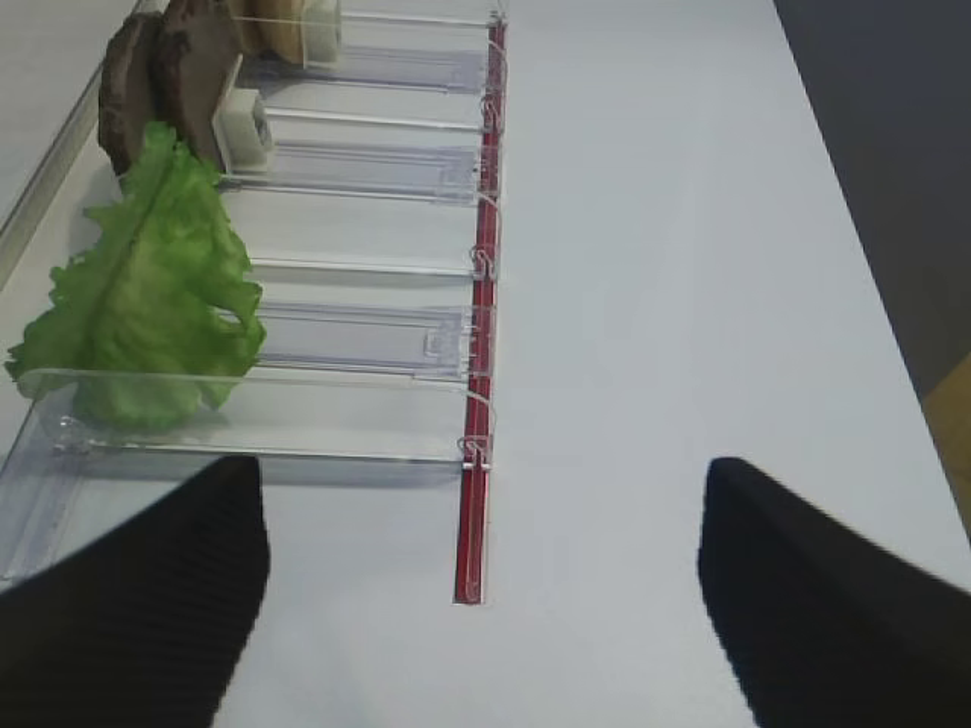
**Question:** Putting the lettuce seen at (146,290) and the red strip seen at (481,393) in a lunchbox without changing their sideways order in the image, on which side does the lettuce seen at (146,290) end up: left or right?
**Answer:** Left.

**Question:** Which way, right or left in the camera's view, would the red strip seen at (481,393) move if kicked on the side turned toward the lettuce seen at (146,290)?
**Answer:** Right.

